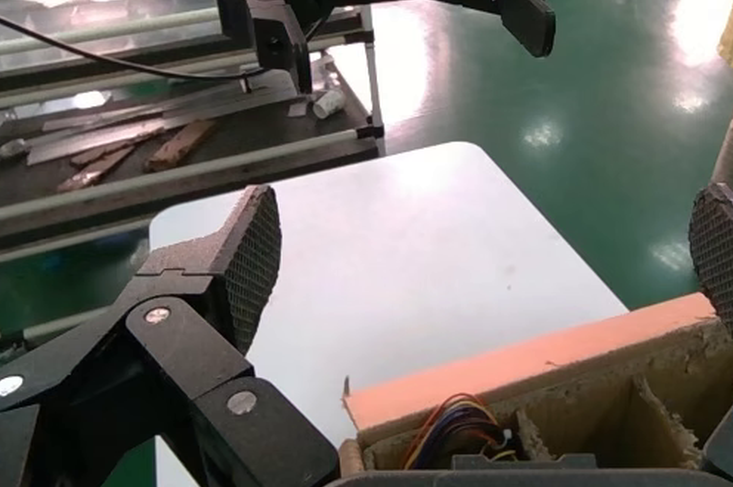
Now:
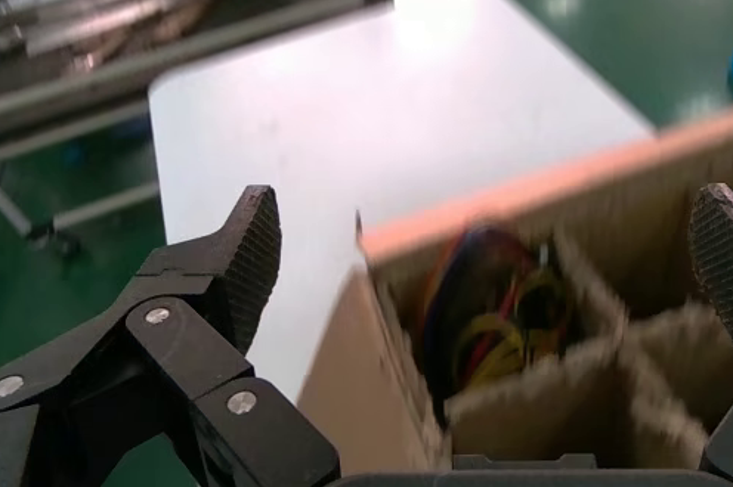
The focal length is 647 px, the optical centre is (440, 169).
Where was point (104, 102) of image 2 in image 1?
[94, 216]
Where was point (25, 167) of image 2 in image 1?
[0, 273]
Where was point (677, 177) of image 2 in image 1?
[624, 369]
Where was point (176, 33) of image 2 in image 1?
[175, 155]
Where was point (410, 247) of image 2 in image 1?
[393, 417]
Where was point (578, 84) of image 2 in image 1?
[551, 245]
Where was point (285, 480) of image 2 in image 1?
on the gripper
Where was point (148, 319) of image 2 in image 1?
on the gripper
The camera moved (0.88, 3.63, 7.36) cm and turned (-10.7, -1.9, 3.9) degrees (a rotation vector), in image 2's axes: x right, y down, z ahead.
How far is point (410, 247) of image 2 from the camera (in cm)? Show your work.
Same point in image 1: (393, 417)
Lens distortion: small
Without the rotation = (393, 417) rotated by (10.7, 1.9, -3.9) degrees = (429, 288)
Parallax in y = 288 - 247 = 41 px
Pixels from centre = 288 - 169 = 119 px
Depth = (focal length * move down - pixels from centre * move ahead) / parallax = (647 * 3.63 - 119 * 7.36) / 41 = (2348.61 - 875.84) / 41 = 1472.77 / 41 = 35.9 cm
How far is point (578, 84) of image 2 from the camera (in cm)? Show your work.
Same point in image 1: (551, 245)
Lens distortion: small
Without the rotation = (551, 245) rotated by (10.7, 1.9, -3.9) degrees = (574, 115)
Parallax in y = 115 - 84 = 31 px
Pixels from centre = 115 - 169 = -54 px
Depth = (focal length * move down - pixels from centre * move ahead) / parallax = (647 * 3.63 - (-54) * 7.36) / 31 = (2348.61 - (-397.44)) / 31 = 2746.05 / 31 = 88.6 cm
